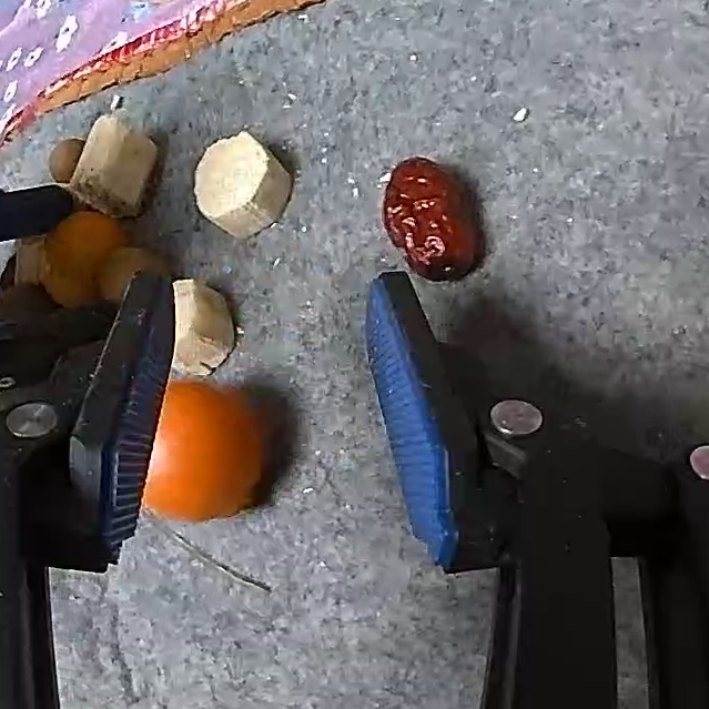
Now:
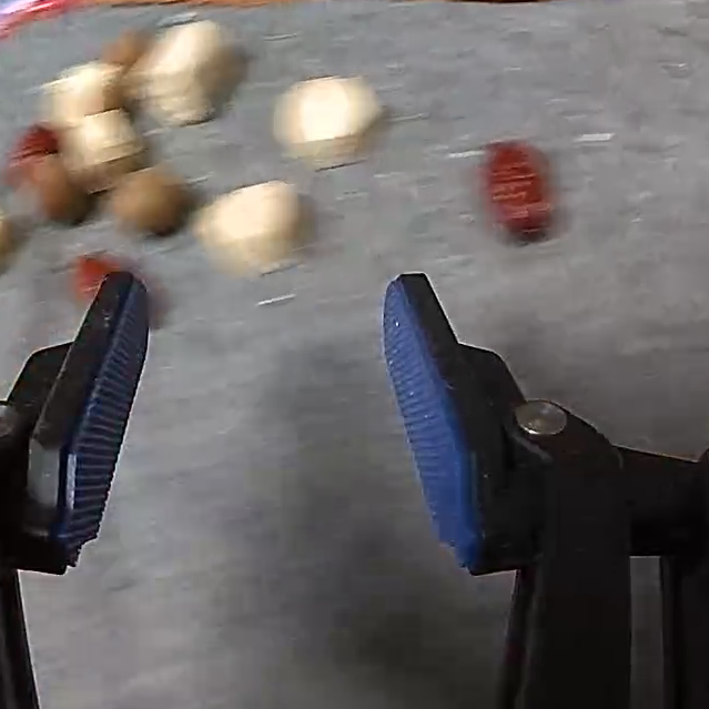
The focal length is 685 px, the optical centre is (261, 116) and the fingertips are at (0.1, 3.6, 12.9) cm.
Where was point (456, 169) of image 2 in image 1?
[370, 204]
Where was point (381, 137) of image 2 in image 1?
[293, 187]
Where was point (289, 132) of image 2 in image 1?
[209, 207]
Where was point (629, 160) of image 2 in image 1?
[563, 133]
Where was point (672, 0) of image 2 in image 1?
out of view
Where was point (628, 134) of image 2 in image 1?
[558, 98]
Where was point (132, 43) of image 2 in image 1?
[71, 149]
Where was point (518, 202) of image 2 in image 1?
[427, 239]
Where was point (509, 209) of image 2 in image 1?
[418, 250]
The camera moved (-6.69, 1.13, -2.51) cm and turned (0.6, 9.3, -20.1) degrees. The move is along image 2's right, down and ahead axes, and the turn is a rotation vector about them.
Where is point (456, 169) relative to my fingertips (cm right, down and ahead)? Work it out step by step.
Same point in image 1: (370, 204)
Lens distortion: small
Without the rotation = (370, 204) rotated by (-0.6, -9.3, 20.1) degrees = (223, 223)
Parallax in x = 223 - 456 = -233 px
Pixels from centre = 223 - 261 = -38 px
Depth = (focal length * move right - pixels from centre * move ahead) / parallax = (685 * (-6.69) - (-38) * (-2.51)) / (-233) = (-4582.65 - 95.38) / (-233) = -4678.03 / (-233) = 20.1 cm
Right of the camera: about 5.9 cm
Down from the camera: about 1.6 cm
Offset = (right, down, depth) - fingertips = (5.9, 1.6, 20.1) - (0.1, 3.6, 12.9) = (5.8, -2.0, 7.2) cm
If I closed now, would that point be between the fingertips? no
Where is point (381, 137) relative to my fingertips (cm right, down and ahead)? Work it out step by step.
Same point in image 1: (293, 187)
Lens distortion: small
Without the rotation = (293, 187) rotated by (-0.6, -9.3, 20.1) degrees = (156, 182)
Parallax in x = 156 - 381 = -225 px
Pixels from centre = 156 - 261 = -105 px
Depth = (focal length * move right - pixels from centre * move ahead) / parallax = (685 * (-6.69) - (-105) * (-2.51)) / (-225) = (-4582.65 - 263.55) / (-225) = -4846.2 / (-225) = 21.5 cm
Right of the camera = (x - centre x) * depth / focal length = (381 - 261) * 21.5 / 685 = 3.8 cm
Down from the camera = (y - centre y) * depth / focal length = (137 - 116) * 21.5 / 685 = 0.7 cm
Offset = (right, down, depth) - fingertips = (3.8, 0.7, 21.5) - (0.1, 3.6, 12.9) = (3.7, -2.9, 8.6) cm
If I closed now, would that point be between the fingertips? no
